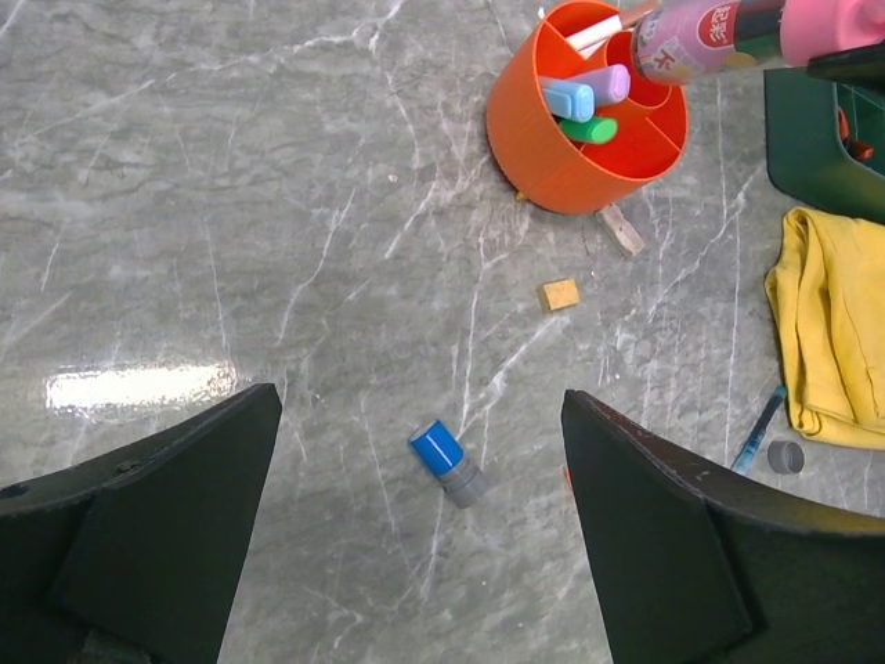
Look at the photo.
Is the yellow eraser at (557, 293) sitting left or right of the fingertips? right
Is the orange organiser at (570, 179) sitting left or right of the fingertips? right
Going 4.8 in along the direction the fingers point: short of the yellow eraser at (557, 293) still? Yes
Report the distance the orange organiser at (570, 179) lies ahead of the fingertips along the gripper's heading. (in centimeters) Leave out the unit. 27.2
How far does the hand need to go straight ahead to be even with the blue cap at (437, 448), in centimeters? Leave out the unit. 9.5
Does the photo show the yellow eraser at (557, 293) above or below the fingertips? Above
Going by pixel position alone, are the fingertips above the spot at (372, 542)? Yes
